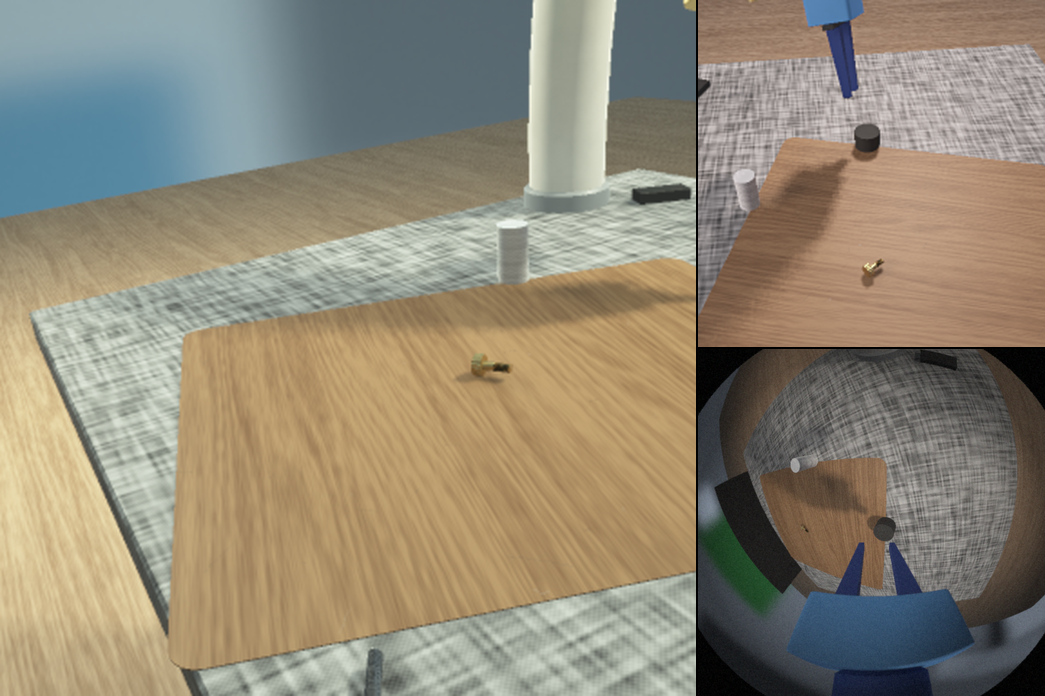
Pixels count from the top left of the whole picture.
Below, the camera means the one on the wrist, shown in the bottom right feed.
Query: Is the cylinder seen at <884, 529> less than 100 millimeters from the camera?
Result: no
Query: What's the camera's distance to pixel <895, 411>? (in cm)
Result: About 12.8 centimeters.
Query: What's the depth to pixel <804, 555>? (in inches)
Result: 16.4 inches, roughly.
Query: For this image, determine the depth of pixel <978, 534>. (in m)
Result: It's 0.179 meters away.
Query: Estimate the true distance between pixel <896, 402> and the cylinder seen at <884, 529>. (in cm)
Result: 20.2 centimeters
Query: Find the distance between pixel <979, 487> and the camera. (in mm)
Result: That's 142 millimeters.
